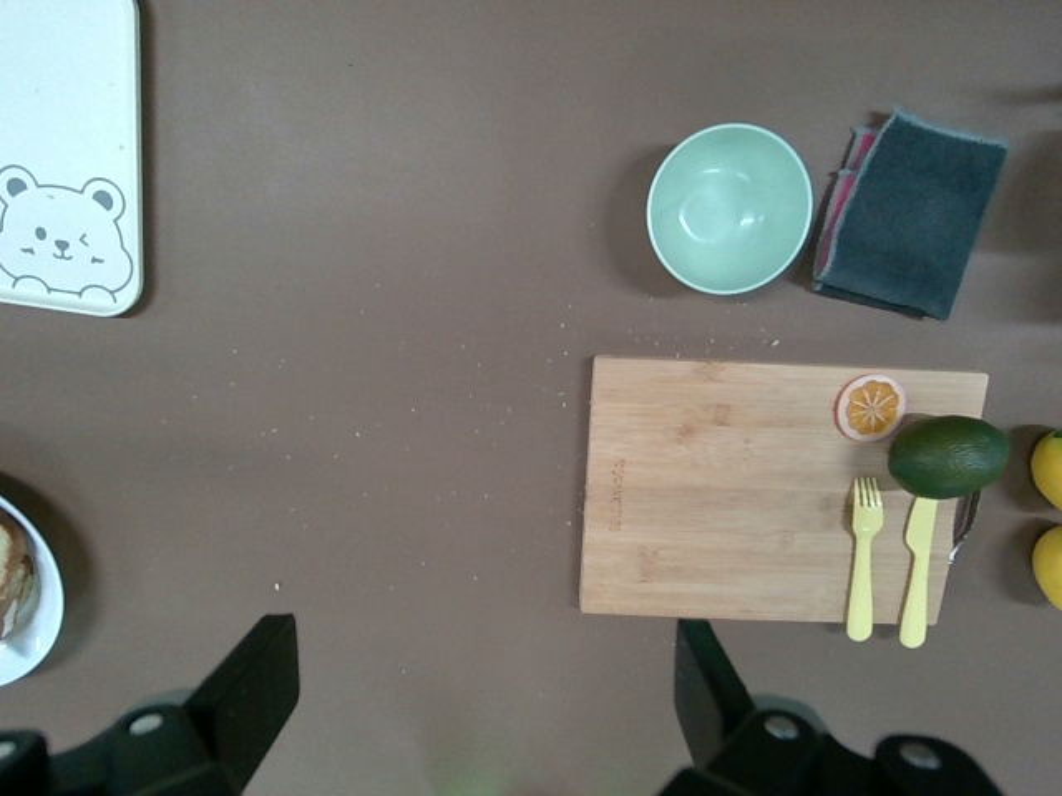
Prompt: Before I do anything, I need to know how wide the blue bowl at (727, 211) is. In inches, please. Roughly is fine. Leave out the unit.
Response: 5

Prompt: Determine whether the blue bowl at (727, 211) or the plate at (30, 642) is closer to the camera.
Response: blue bowl

